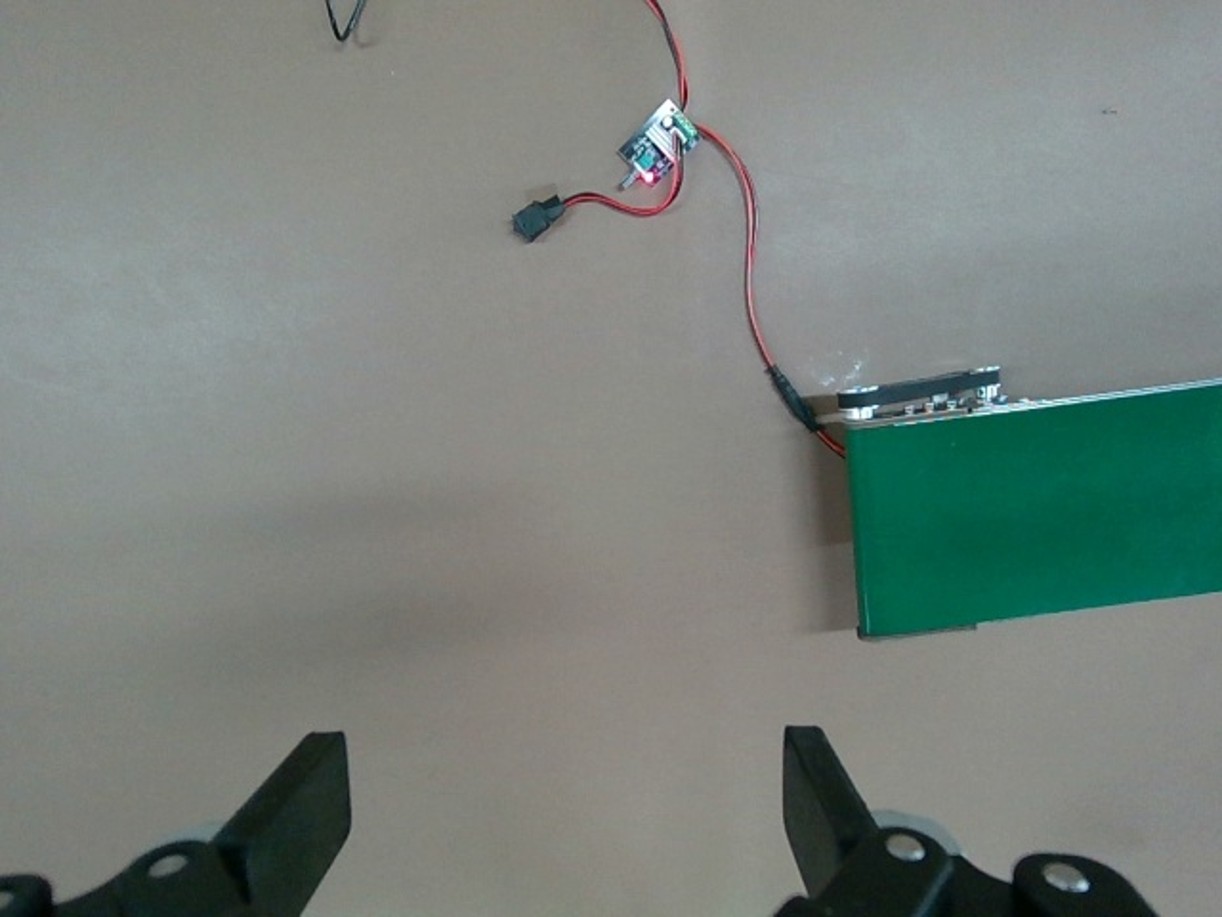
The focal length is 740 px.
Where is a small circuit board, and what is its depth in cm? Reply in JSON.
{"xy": [652, 157], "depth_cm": 52.4}
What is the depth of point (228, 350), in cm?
55.5
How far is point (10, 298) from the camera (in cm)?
54.7
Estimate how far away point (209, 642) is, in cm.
59.4
